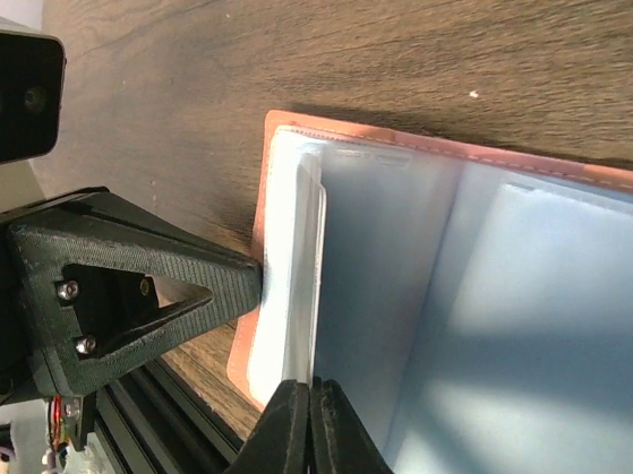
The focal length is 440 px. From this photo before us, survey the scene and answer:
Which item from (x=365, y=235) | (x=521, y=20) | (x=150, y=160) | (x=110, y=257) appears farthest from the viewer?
(x=150, y=160)

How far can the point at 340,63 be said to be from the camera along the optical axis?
0.14 metres

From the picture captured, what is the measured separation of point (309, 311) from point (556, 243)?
6.2 centimetres

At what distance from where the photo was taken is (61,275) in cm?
14.3

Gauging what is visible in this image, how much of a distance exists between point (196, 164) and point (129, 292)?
69 mm

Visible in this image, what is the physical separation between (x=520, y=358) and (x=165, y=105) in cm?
21.5

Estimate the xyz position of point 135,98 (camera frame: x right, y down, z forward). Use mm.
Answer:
(-114, -87, 275)

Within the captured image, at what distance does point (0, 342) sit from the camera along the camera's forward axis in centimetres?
14.6

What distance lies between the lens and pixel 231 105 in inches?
7.32

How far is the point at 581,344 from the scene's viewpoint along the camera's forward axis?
8.4 cm

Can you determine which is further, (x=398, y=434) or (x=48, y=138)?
(x=48, y=138)

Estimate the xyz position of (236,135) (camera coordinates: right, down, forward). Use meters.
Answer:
(-0.033, -0.042, 0.183)

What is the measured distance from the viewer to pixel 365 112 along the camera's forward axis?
5.09 inches

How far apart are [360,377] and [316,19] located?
114 millimetres

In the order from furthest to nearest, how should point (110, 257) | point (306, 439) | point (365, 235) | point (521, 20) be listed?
point (110, 257)
point (365, 235)
point (521, 20)
point (306, 439)

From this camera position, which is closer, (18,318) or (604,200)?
(604,200)

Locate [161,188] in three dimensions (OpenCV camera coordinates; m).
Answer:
(-0.085, -0.027, 0.241)

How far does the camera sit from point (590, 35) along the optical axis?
0.09m

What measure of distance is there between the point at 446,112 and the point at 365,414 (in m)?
0.08

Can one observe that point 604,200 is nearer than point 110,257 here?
Yes

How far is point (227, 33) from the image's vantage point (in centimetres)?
19.1

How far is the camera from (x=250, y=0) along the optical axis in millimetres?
177
